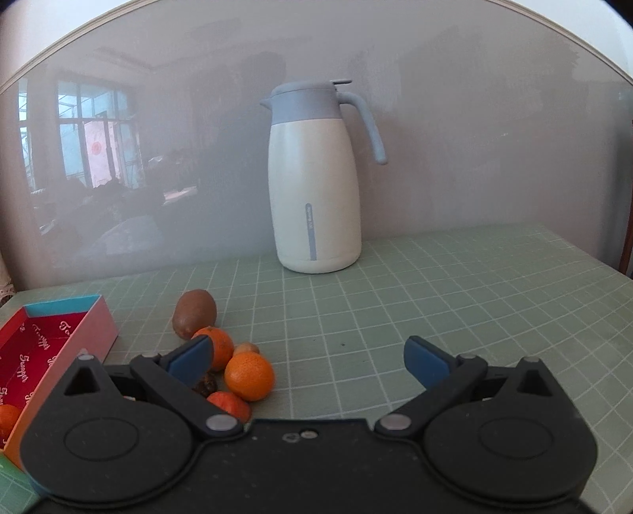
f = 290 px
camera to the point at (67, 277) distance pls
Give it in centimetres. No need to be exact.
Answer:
About 49 cm from the camera.
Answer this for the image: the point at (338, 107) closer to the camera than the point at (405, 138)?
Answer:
yes
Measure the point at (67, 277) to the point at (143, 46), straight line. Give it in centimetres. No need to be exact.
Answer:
Approximately 50 cm.
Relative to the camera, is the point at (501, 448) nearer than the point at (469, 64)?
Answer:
yes
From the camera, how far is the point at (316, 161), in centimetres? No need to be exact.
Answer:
Its depth is about 34 cm.
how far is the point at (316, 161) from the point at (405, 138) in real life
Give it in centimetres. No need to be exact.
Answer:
Around 21 cm.
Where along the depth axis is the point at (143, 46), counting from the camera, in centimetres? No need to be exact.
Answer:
Depth: 34 cm.
